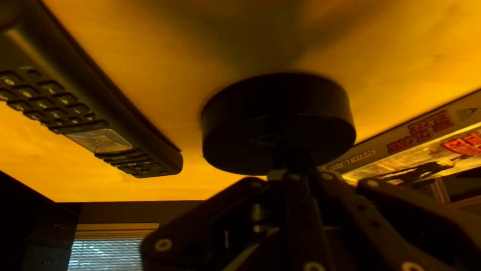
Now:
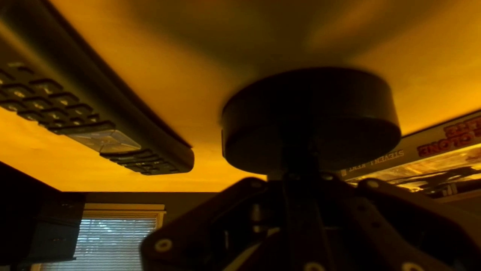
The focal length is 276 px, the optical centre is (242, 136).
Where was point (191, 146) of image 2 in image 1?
[179, 150]
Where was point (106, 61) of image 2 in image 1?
[102, 67]
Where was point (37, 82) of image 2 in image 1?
[43, 83]
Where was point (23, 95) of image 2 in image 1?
[30, 95]
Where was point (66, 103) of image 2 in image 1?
[66, 102]
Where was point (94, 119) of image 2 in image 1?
[90, 118]
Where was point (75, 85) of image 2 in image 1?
[75, 86]
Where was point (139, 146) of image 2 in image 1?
[131, 146]
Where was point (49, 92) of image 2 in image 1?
[53, 91]
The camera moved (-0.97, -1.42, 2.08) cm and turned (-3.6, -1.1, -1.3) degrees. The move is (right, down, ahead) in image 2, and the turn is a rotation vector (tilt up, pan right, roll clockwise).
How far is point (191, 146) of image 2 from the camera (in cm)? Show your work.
Same point in image 1: (179, 150)
Lens distortion: small
With the camera's turn undone = (179, 150) rotated by (3.6, 1.1, 1.3) degrees = (185, 131)
Disparity in y = 131 - 146 = -15 px
Pixels from centre = 131 - 136 = -5 px
Depth = (focal length * move down - pixels from centre * move ahead) / disparity = (276 * (-1.42) - (-5) * 2.08) / (-15) = (-391.92 - (-10.4)) / (-15) = -381.52 / (-15) = 25.4 cm
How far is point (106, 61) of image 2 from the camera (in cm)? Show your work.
Same point in image 1: (102, 67)
Lens distortion: small
With the camera's turn undone = (102, 67) rotated by (3.6, 1.1, 1.3) degrees = (108, 46)
Disparity in y = 46 - 61 = -15 px
Pixels from centre = 46 - 136 = -90 px
Depth = (focal length * move down - pixels from centre * move ahead) / disparity = (276 * (-1.42) - (-90) * 2.08) / (-15) = (-391.92 - (-187.2)) / (-15) = -204.72 / (-15) = 13.6 cm
